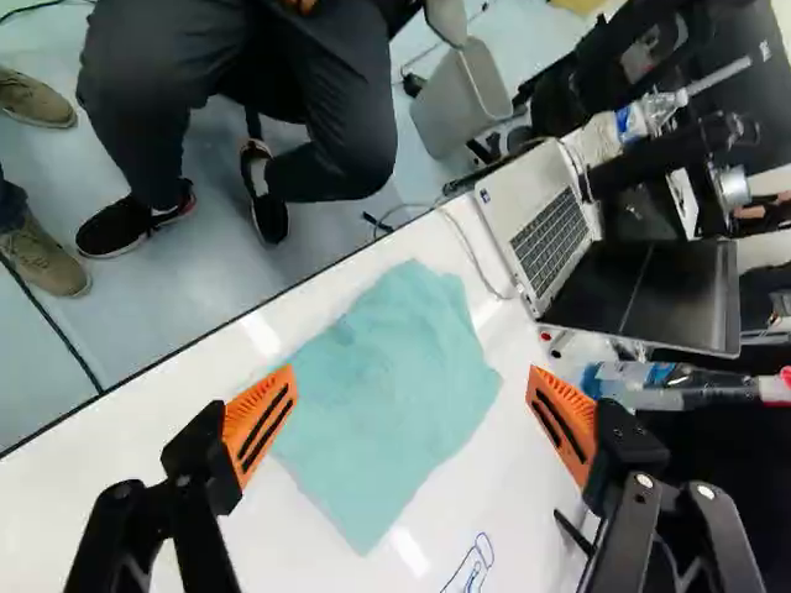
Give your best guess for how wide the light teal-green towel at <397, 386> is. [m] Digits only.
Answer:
0.227
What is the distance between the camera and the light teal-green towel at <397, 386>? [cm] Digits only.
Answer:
26.7
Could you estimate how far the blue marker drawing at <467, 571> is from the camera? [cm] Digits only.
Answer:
31.5
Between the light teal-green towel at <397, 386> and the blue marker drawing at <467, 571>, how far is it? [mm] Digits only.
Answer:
231
